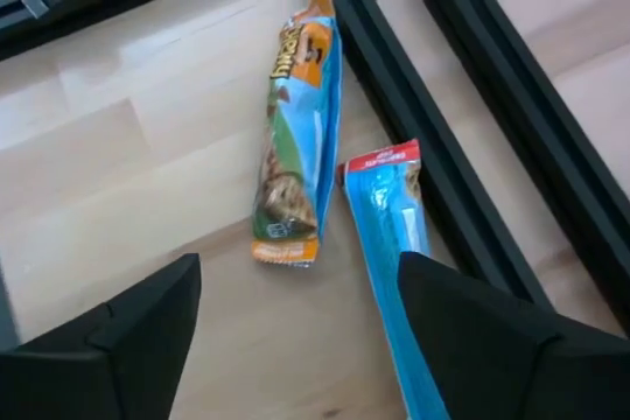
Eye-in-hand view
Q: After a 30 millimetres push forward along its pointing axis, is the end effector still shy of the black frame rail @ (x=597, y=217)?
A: Yes
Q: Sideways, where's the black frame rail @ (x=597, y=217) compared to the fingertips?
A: Right 132 millimetres
